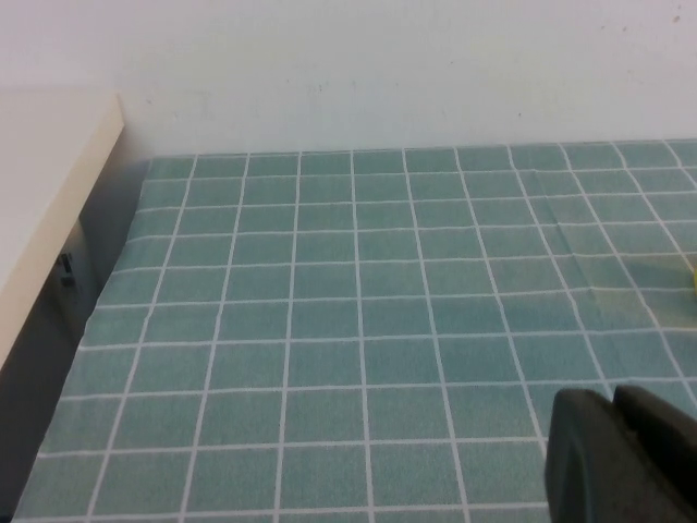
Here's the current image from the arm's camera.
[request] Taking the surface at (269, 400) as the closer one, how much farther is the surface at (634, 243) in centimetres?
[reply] Roughly 11.2 centimeters.
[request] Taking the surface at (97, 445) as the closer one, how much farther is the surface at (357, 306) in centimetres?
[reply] Roughly 8.4 centimeters.
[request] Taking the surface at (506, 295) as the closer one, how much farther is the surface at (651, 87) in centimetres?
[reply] Roughly 13.4 centimeters.
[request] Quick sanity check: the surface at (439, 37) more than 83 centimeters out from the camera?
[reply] no
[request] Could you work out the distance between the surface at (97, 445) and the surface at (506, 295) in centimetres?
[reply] It's about 27.1 centimeters.
